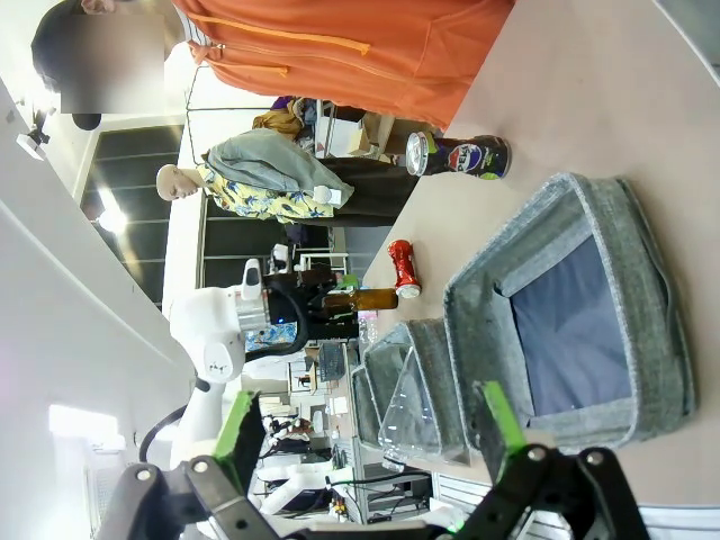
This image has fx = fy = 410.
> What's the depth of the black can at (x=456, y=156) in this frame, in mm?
487 mm.
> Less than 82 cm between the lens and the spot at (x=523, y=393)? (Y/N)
Y.
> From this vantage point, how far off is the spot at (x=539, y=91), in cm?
41.7 cm.
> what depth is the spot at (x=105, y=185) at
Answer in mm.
4549 mm.
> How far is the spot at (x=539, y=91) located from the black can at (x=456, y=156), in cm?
13.6 cm.
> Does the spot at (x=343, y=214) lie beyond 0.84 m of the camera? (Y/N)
Y.
